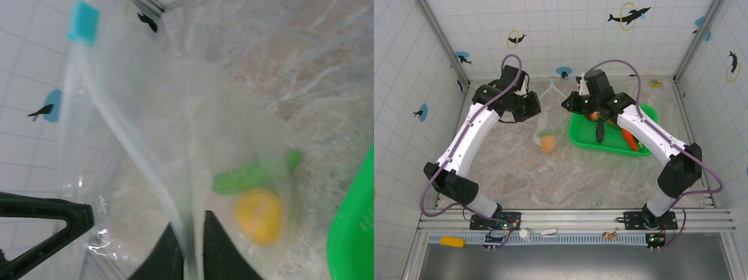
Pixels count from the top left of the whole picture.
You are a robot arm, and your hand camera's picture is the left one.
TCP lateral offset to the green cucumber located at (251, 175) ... right: 0.09 metres
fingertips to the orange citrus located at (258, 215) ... 0.26 metres
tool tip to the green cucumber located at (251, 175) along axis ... 0.22 metres
